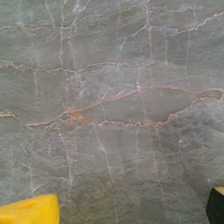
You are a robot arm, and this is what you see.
(1) What depth would a depth sensor at the camera report for the surface at <188, 218>?
[A] 6.5 cm
[B] 9.2 cm
Solution: B
(2) What depth would a depth sensor at the camera report for the surface at <23, 219>?
[A] 12.1 cm
[B] 7.0 cm
Solution: B
(3) What depth would a depth sensor at the camera report for the table at pixel <123, 67>?
[A] 10.8 cm
[B] 21.1 cm
Solution: A
(4) What depth would a depth sensor at the camera report for the surface at <67, 124>?
[A] 11.3 cm
[B] 7.2 cm
Solution: A
(5) What depth would a depth sensor at the camera report for the surface at <117, 204>?
[A] 19.6 cm
[B] 10.2 cm
[C] 5.3 cm
Solution: B
(6) What depth would a depth sensor at the camera report for the surface at <22, 189>?
[A] 28.5 cm
[B] 11.7 cm
[C] 7.5 cm
[D] 18.2 cm
Solution: B
